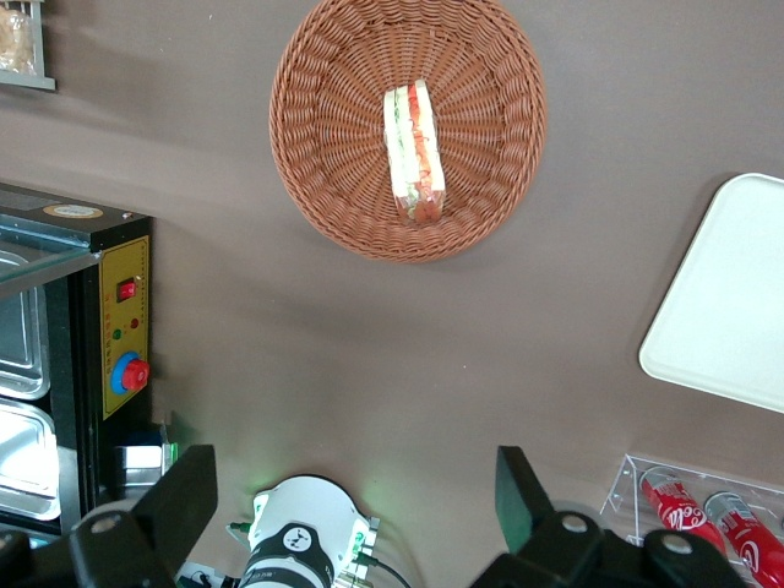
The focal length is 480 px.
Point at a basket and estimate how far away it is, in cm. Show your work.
Position in the image: (319, 158)
Edge pixels: (270, 131), (545, 131)
Size in pixels = 545 - 270 = 275 px
True size ≈ 29.2 cm
Distance from the camera = focal length · true size / size in pixels = 480 · 29.2 / 275 = 51.0 cm
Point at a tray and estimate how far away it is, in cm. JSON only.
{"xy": [724, 306], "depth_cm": 58.1}
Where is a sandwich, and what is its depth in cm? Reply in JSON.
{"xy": [413, 151], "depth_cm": 46.7}
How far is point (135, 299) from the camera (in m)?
0.621
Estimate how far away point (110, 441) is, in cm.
64.7
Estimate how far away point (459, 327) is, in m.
0.628
